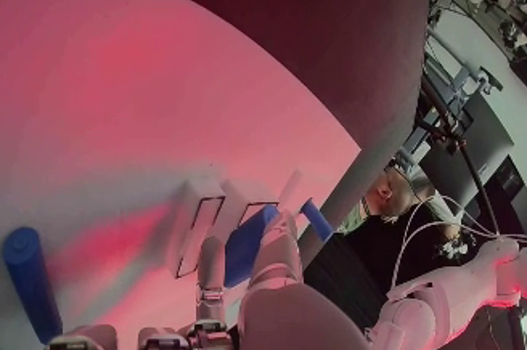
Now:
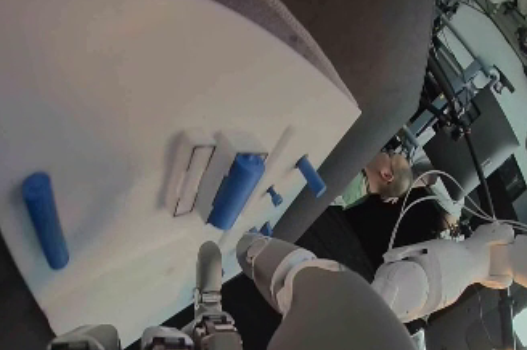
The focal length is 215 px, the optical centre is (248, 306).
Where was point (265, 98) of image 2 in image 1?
[262, 155]
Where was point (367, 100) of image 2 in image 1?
[365, 136]
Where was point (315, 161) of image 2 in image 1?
[319, 202]
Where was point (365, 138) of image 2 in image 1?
[365, 170]
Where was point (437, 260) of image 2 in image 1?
[443, 292]
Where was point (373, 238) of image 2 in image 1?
[377, 261]
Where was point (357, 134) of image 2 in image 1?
[357, 168]
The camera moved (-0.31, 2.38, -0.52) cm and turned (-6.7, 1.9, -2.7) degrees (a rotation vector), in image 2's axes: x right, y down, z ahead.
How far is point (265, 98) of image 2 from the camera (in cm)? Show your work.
Same point in image 1: (262, 155)
Lens distortion: too large to triangulate
Depth by eye ≈ 13.2 cm
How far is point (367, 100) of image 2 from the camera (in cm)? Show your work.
Same point in image 1: (365, 136)
Lens distortion: too large to triangulate
Depth by eye ≈ 22.7 cm
